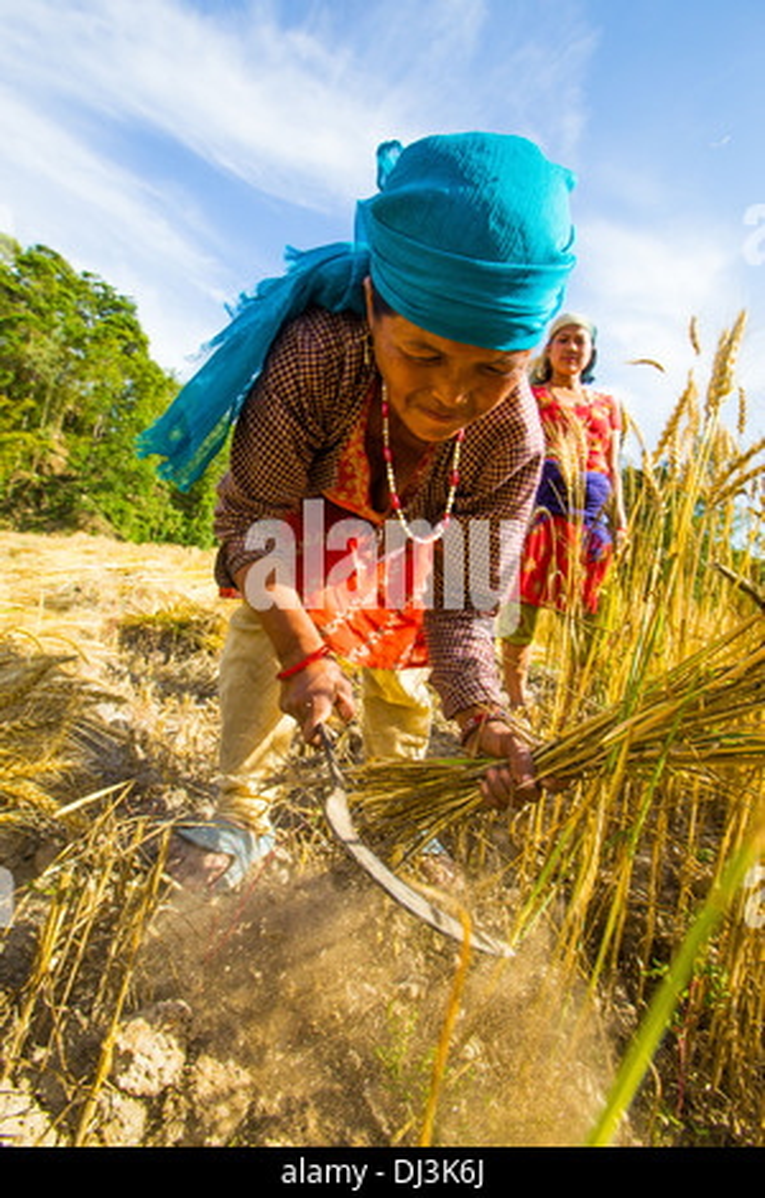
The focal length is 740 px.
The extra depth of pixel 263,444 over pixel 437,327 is 15.4 cm.
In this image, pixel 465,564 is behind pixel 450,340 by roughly 34.9 cm.
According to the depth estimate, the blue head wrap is 79.3 cm from the camera.
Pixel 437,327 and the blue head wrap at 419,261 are 7.2 cm apart.
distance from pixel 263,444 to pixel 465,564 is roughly 37.2 cm
